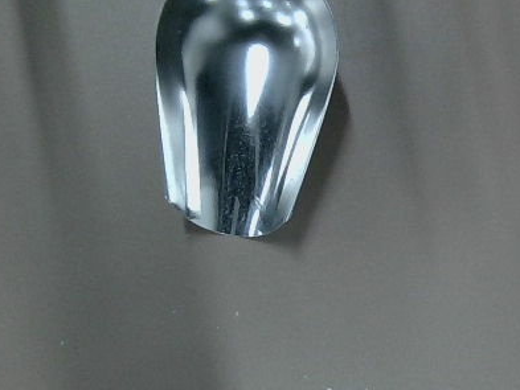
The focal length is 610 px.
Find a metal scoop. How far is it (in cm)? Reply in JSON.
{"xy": [245, 37], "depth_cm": 32.6}
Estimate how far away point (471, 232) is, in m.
0.36
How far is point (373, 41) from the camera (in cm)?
35.9
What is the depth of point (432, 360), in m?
0.35
